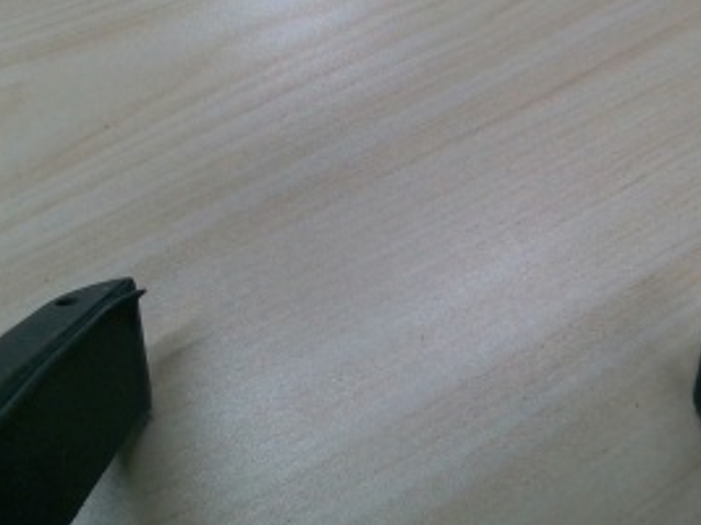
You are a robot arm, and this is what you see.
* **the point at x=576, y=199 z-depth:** 12 centimeters
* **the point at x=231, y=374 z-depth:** 10 centimeters
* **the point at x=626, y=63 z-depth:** 14 centimeters
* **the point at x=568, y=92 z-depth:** 13 centimeters
